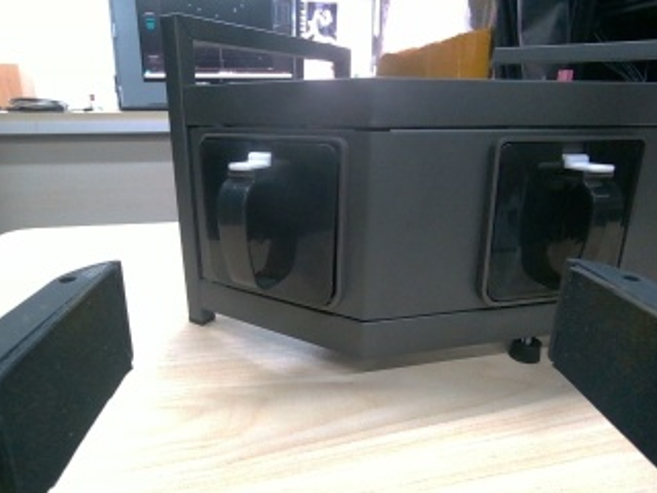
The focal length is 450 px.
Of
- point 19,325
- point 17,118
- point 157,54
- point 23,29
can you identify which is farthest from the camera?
point 23,29

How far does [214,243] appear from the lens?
230mm

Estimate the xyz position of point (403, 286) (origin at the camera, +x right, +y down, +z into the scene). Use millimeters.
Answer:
(34, 18, 207)

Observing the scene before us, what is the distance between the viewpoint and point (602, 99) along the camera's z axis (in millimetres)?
209

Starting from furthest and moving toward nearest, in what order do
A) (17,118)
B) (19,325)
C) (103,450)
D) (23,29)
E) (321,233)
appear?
(23,29)
(17,118)
(321,233)
(103,450)
(19,325)

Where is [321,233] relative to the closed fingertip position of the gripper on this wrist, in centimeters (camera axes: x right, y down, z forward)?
(-0.5, -1.3, 8.7)

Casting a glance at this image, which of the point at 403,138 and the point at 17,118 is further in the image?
the point at 17,118

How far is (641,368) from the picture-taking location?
78 mm

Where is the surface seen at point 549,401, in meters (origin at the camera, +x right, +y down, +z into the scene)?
(0.101, 0.071, 0.211)

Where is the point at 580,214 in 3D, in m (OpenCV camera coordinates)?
(0.108, -0.014, 0.199)

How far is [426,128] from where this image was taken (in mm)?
188

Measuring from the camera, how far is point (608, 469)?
17.2 cm

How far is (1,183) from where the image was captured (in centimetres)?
134.6

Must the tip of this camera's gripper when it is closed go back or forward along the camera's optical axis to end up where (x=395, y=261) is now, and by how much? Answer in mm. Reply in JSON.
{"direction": "forward", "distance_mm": 89}

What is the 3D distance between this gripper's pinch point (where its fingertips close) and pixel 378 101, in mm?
94

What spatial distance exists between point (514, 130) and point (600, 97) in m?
0.045

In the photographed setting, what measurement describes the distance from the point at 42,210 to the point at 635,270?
1620 mm

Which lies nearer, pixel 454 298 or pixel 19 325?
pixel 19 325

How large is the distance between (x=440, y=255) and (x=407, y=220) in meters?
0.025

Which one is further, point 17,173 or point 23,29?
point 23,29

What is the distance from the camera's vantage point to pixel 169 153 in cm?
147.7

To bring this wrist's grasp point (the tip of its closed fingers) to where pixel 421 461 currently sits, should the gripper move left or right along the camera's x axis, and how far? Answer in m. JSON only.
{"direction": "right", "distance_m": 0.033}

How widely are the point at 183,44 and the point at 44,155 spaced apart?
1.442 m

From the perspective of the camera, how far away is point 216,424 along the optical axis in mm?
181

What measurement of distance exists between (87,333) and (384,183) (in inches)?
5.43

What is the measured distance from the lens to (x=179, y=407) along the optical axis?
0.619 feet
